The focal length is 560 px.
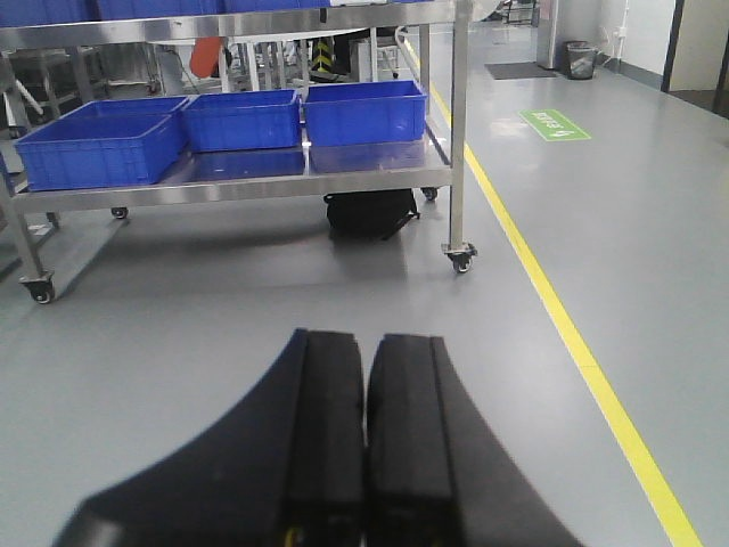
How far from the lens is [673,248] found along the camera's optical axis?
2056mm

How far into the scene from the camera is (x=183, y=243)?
227.9 centimetres

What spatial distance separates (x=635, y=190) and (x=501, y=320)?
1.27 metres

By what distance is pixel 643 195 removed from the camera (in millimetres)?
2513

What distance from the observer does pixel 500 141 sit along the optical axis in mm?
3322

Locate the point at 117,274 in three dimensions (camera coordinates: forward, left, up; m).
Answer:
(2.069, 0.872, -0.092)

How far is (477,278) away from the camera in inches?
75.73

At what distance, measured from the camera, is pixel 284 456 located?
3.06 inches

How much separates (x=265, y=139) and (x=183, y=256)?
0.55 metres

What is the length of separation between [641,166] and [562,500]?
7.147 ft

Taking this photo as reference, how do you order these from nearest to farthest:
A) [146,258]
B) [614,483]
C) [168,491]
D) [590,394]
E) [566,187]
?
[168,491] → [614,483] → [590,394] → [146,258] → [566,187]

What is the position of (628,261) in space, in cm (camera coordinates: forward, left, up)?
(199.0, -94.8, -4.5)

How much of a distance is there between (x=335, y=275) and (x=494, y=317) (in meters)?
0.58

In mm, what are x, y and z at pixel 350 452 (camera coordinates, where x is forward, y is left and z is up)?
(83, 1, -30)

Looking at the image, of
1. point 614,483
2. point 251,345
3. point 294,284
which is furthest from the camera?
point 294,284

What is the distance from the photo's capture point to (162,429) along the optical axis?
135.4 centimetres

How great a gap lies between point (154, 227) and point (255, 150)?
65.1 centimetres

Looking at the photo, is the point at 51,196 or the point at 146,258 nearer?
the point at 51,196

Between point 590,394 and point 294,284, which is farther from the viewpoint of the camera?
point 294,284

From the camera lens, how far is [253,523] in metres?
0.06

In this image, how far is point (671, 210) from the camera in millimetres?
2360

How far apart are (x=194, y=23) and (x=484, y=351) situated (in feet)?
3.95

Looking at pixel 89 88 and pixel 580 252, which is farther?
pixel 89 88
